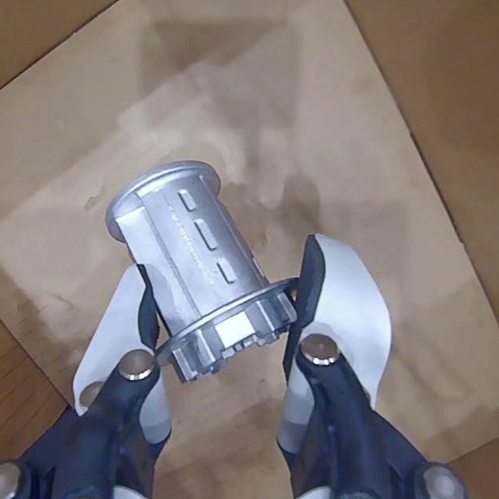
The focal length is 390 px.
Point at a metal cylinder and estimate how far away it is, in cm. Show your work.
Pixel: (193, 244)
Endpoints: (148, 173), (241, 349)
Size in pixels = √((241 − 148)² + (349 − 173)²) = 199 px
Physical size ≈ 5.9 cm
Distance = focal length × physical size / size in pixels = 390 × 5.9 / 199 = 11.6 cm
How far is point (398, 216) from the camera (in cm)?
19.1
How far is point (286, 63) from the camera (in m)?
0.178
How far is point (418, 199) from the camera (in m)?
0.189
